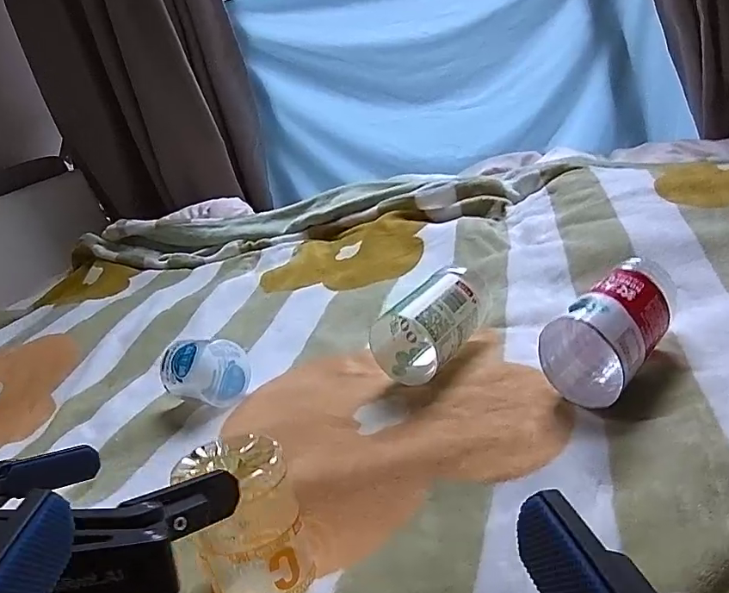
what is distance of point x=156, y=78 to the camera
Give it in inches. Leave out the unit.
46.2
is point x=256, y=301 behind point x=260, y=40 depth-wise
No.
How far away from the viewer does point x=250, y=250 sit? Give it in inches. Leave out the unit.
35.2
depth from camera for point x=69, y=468
Give it in inches. Leave out the unit.
8.9
What distance is point x=420, y=328 from the camera at? Give it in inches. Leave out the unit.
15.5
How much distance separates the camera from point x=535, y=325? Give it in inches. Leave out the unit.
17.3
Calculate the distance from point x=250, y=250 to point x=535, y=325. Give it in inches. Leave out the unit.
22.7
